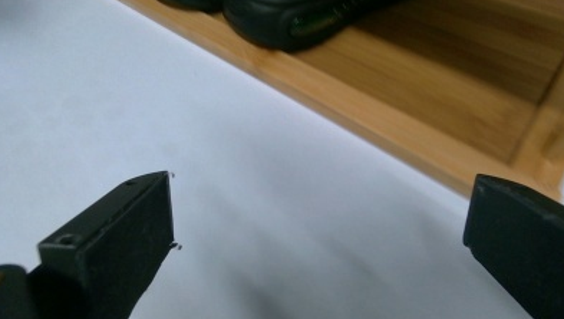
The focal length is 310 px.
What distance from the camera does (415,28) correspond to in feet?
0.676

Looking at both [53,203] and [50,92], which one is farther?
[50,92]

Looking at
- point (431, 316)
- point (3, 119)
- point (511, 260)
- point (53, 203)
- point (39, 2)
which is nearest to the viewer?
point (511, 260)

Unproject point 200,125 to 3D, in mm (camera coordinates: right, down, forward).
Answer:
(-45, -19, 173)

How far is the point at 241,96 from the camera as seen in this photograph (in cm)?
18.3

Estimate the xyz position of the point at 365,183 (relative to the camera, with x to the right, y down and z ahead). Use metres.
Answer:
(0.040, 0.011, 0.150)

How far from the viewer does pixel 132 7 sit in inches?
9.52

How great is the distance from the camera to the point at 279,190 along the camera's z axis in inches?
5.86

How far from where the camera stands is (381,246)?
5.38 inches

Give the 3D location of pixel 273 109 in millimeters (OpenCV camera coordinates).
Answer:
(-5, -28, 177)

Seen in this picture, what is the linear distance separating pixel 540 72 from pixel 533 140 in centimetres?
5.8

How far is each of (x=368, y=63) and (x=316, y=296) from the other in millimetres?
135

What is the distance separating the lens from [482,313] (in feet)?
0.399

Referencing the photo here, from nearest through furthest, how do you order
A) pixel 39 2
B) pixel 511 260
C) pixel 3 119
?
1. pixel 511 260
2. pixel 3 119
3. pixel 39 2

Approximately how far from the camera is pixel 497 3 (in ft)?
0.713

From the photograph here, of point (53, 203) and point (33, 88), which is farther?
point (33, 88)

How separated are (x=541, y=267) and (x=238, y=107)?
0.149 metres

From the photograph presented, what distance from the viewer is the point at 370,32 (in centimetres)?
20.6

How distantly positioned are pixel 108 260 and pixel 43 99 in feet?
0.590

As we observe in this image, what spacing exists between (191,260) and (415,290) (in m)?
0.094

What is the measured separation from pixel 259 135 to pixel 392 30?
119 millimetres

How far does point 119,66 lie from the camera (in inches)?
8.06

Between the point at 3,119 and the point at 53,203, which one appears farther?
the point at 3,119
